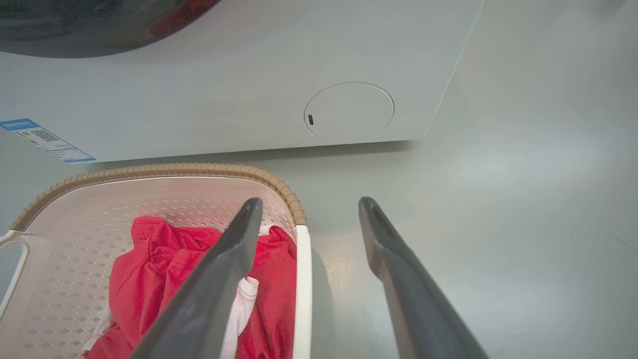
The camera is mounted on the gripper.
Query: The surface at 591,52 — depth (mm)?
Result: 360 millimetres
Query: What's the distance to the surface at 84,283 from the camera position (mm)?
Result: 248 millimetres
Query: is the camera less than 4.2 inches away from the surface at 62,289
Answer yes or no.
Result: no
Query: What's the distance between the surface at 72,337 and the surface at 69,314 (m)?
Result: 0.022 metres
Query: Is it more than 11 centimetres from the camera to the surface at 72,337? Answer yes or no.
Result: yes
